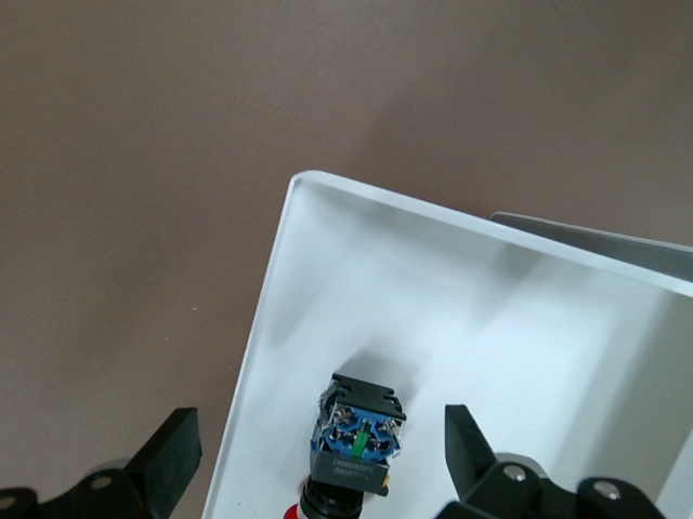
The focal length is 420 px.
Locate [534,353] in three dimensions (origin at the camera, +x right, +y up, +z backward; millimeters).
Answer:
(90, -45, -203)

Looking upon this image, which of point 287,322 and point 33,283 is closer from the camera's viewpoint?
point 287,322

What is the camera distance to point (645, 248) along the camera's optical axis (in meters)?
0.195

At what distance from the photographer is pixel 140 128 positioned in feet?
1.002

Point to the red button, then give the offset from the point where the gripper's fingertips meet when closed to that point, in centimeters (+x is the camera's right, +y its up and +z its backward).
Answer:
[355, 447], offset (1.3, -1.4, -0.1)

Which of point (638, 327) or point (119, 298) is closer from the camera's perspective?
point (638, 327)

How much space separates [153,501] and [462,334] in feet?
0.460

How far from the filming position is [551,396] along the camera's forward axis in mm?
209

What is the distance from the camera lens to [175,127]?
30.8cm

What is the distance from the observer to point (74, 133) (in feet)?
0.990

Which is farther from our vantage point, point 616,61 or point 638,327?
point 616,61

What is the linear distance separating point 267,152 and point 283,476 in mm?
222

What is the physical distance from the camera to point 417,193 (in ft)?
1.107

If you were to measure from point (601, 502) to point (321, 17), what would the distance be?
320 mm

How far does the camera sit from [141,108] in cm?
30.2

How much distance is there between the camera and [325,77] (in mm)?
311

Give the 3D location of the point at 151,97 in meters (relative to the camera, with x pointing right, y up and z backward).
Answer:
(-0.144, 0.119, -0.301)

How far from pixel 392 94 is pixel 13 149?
28.0 cm
